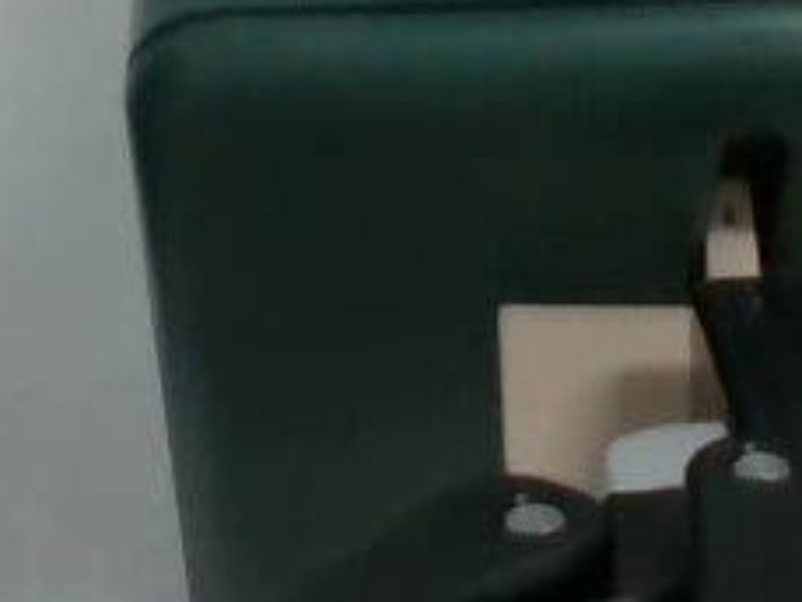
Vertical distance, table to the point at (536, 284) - 126 millimeters
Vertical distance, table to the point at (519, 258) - 131 millimeters
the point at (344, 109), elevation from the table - 155 millimeters
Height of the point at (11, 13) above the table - 0 millimeters
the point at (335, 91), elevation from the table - 157 millimeters
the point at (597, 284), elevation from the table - 126 millimeters
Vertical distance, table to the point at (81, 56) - 0 millimeters
